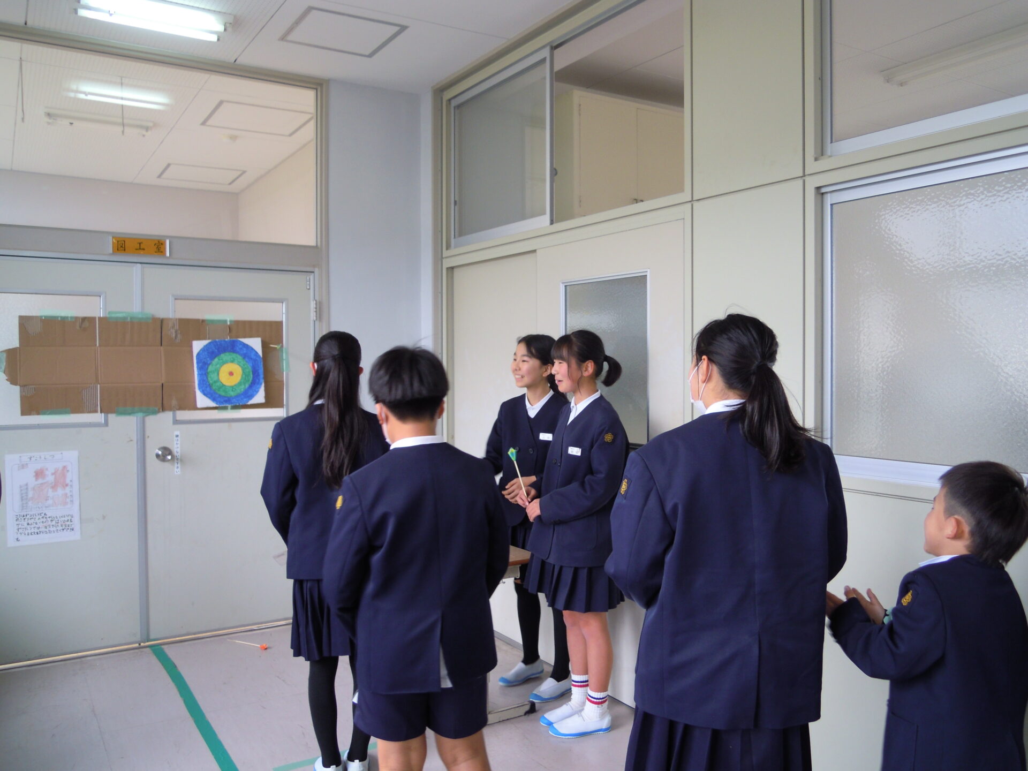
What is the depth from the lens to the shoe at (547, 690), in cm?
350.7
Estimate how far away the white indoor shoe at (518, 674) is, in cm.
368.0
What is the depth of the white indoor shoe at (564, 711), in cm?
324.8
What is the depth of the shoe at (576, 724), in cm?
314.9
